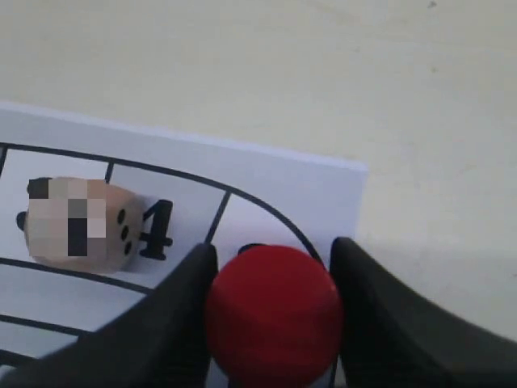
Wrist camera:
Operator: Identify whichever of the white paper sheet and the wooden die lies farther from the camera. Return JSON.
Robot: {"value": "white paper sheet"}
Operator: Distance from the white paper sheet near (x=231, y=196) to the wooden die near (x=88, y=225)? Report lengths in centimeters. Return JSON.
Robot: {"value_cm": 5}
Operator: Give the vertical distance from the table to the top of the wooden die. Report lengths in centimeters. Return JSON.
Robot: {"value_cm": 3}
